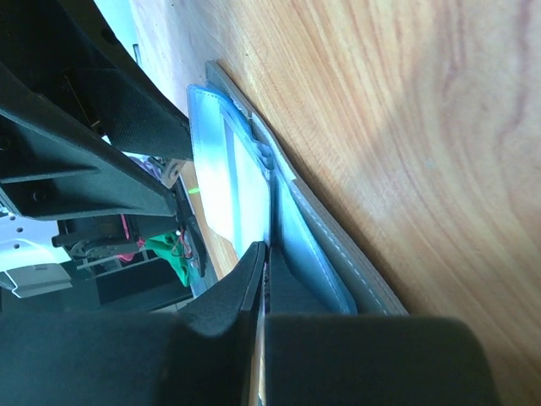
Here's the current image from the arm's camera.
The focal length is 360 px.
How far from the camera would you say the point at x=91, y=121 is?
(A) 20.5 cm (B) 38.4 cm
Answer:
A
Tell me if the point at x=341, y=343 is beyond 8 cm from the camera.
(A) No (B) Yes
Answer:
A
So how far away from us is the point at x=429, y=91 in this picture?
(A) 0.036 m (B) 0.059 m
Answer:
B
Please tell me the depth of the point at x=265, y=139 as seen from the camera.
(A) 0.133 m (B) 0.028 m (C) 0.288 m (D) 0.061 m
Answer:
A
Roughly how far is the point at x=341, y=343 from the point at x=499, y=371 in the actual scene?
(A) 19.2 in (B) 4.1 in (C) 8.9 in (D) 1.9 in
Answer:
D
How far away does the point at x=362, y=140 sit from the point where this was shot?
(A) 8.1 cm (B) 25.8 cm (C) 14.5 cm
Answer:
A
